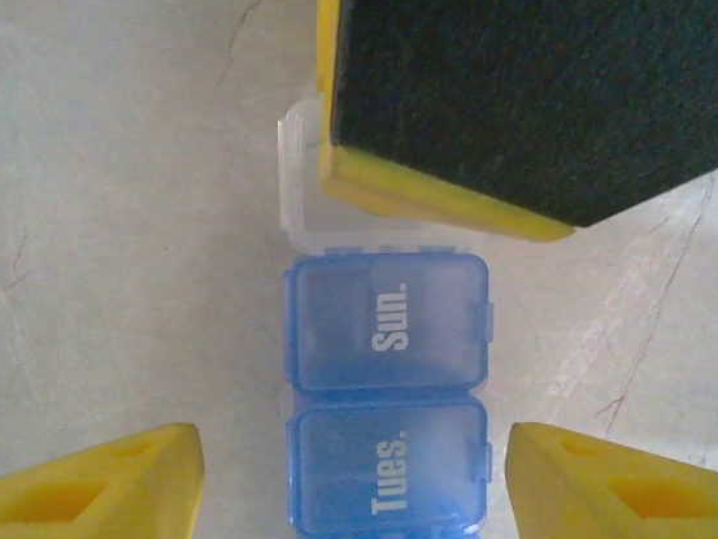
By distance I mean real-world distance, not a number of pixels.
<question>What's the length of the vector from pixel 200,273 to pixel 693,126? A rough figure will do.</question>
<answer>9 cm</answer>
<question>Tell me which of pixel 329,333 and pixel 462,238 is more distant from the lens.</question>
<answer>pixel 462,238</answer>
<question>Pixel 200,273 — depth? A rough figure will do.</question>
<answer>11 cm</answer>
